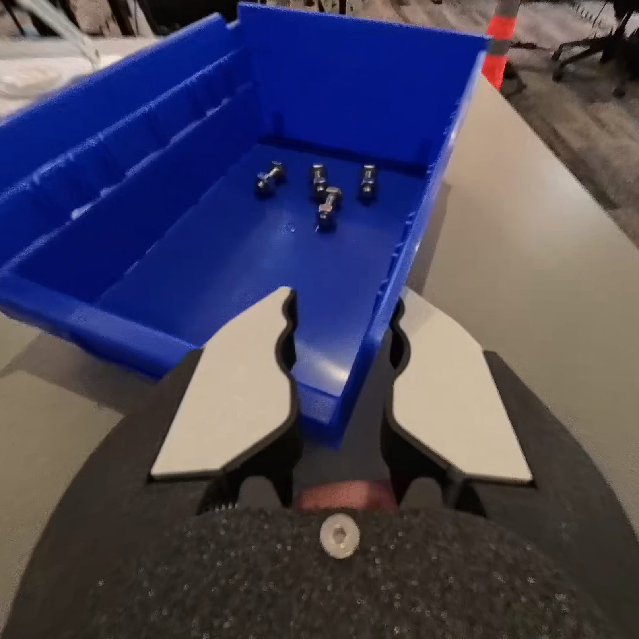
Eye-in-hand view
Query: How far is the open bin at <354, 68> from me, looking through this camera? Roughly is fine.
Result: 0.27 meters
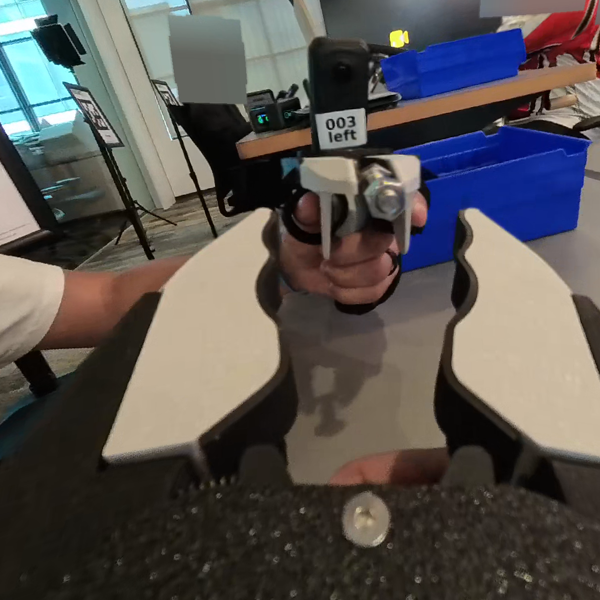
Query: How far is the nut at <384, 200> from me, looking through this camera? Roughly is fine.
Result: 0.16 meters
